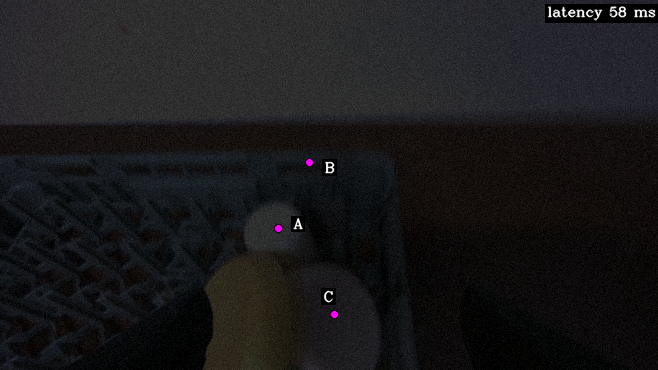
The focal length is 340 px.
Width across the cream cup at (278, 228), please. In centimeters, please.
I'd say 5.9 centimeters.

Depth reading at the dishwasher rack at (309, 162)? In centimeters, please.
38.4 centimeters or so.

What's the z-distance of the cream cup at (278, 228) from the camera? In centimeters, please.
31.4 centimeters.

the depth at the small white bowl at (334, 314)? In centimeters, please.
The small white bowl at (334, 314) sits about 28.1 centimeters away.

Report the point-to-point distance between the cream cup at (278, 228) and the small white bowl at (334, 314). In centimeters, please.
9.2 centimeters

